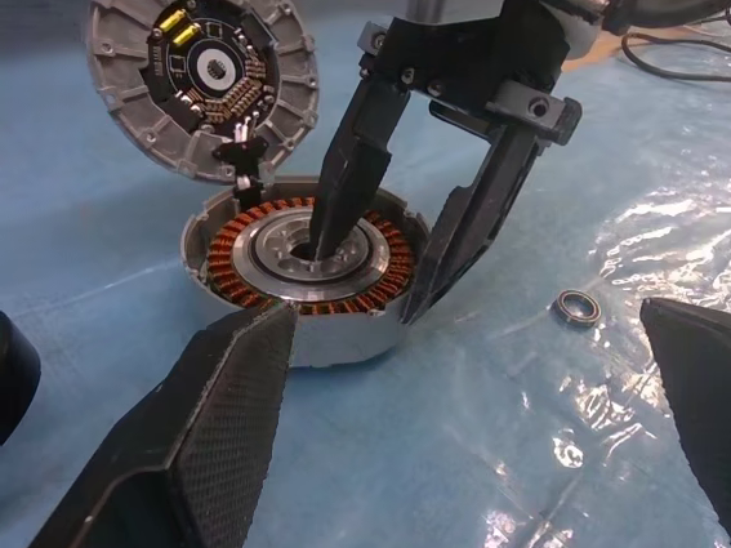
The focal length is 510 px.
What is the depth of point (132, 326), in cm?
18.4
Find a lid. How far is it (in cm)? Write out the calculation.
Pixel: (201, 48)
Edges: (90, 70), (316, 70)
Size in the image = 316 - 90 = 226 px
Physical size ≈ 9.0 cm
Distance from the camera = focal length * physical size / size in the image = 510 * 9.0 / 226 = 20.3 cm
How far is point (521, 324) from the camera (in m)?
0.210
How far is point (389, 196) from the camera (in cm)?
22.0
